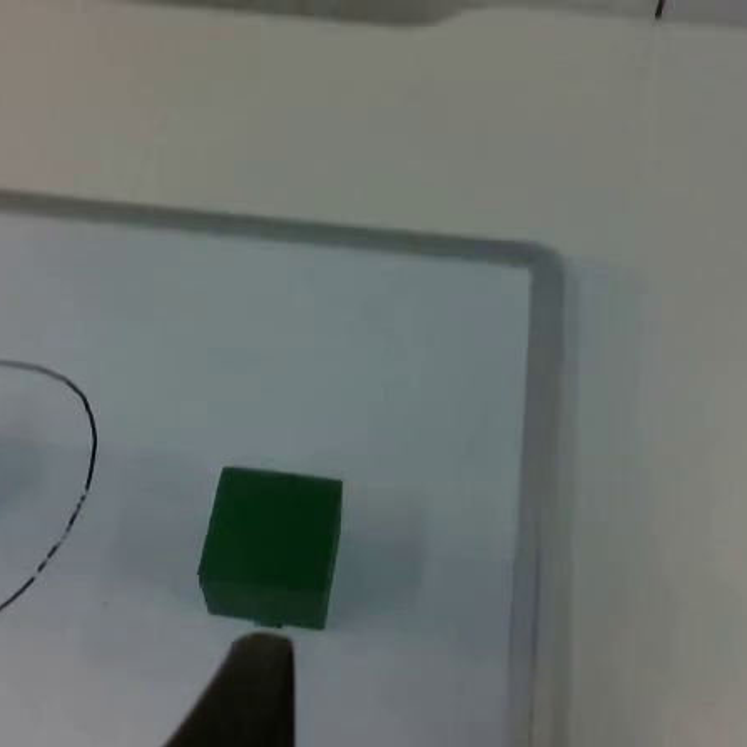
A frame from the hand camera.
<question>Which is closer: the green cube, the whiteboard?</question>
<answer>green cube</answer>
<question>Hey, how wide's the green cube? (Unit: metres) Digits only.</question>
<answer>0.049</answer>
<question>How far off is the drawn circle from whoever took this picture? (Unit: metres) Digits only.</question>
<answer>0.471</answer>
